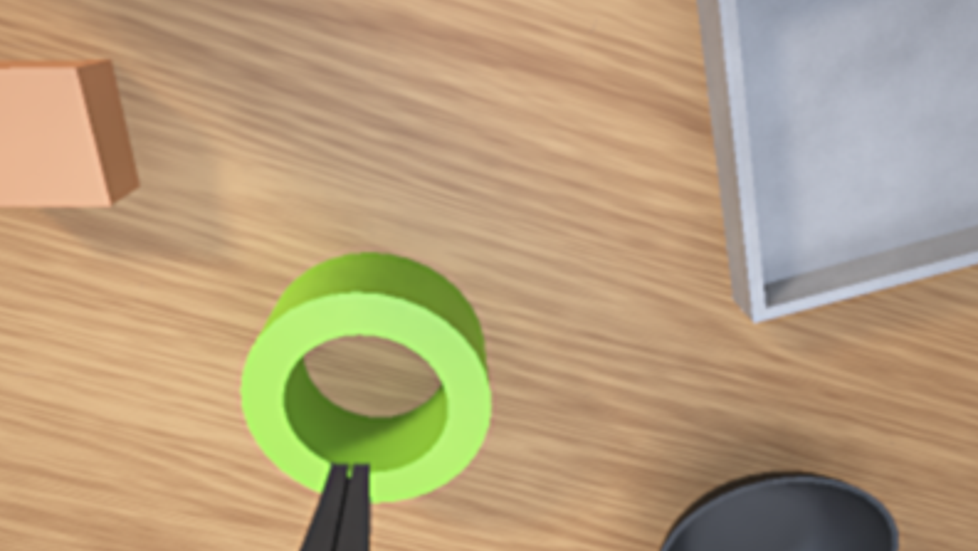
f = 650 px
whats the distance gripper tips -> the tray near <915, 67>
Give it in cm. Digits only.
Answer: 28.2
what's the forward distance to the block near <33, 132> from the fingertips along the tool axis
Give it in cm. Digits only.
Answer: 15.6
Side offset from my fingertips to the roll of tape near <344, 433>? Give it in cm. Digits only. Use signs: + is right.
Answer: -2.5
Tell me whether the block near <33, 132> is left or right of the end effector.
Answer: left
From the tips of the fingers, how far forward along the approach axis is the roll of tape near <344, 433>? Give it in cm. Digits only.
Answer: 16.7
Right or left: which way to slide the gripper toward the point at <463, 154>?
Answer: right
